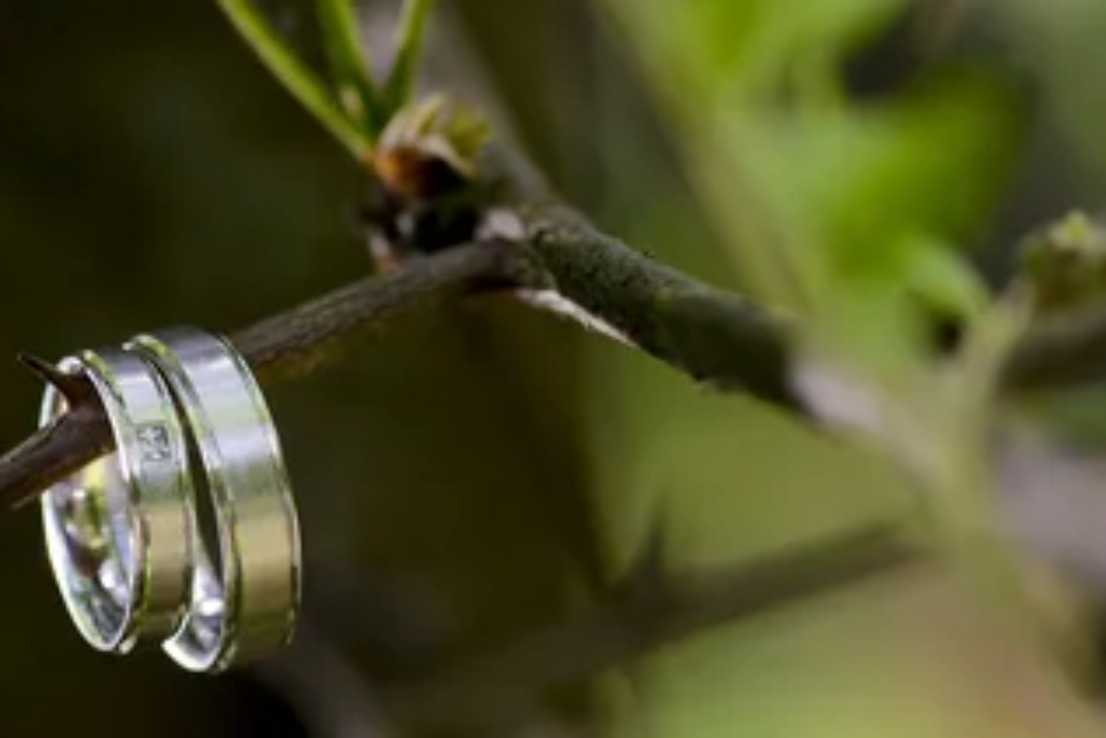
If you measured the silver ring at pixel [232, 505] with a tape, what would you get along its longest side? Answer in centimetres. Return JSON. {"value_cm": 2.0}
4 centimeters wide hole, the ring hanging on branch at pixel [176, 505] pass or not
Return JSON. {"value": true}
Estimate how far from the lens the silver ring at pixel [232, 505] is. Answer in centimetres. Return JSON. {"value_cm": 19.9}
